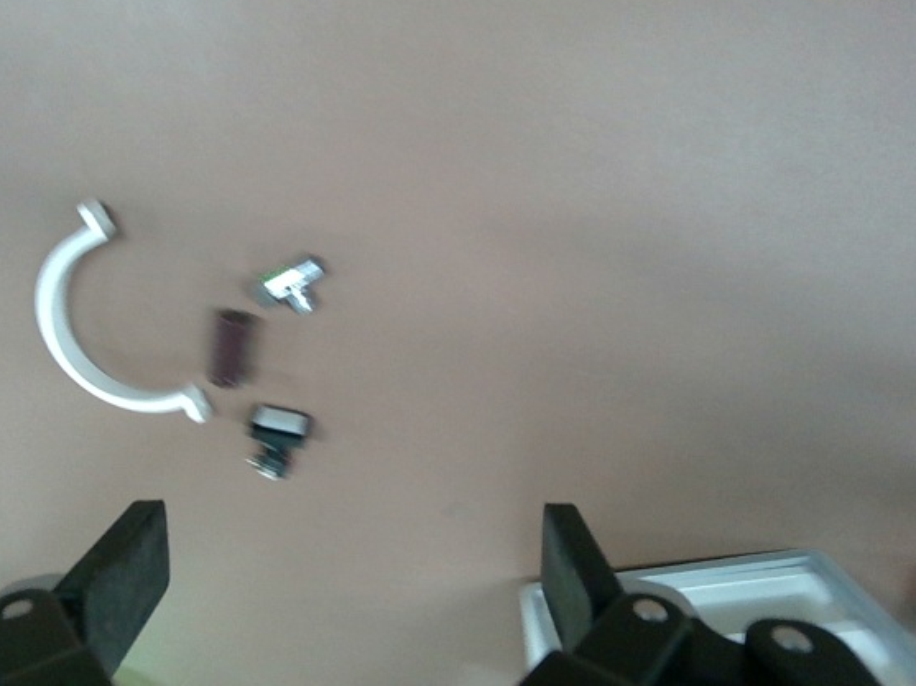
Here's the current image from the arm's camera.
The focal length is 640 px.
Q1. how much distance between gripper fingers and the clip @ <275, 436>
A1. 0.389 meters

Q2. Sideways adjustment for the dark cylinder @ <232, 346>?
A2. left: 0.124 meters

Q3. What's the range from the camera to the dark cylinder @ <232, 346>?
A3. 0.525 meters

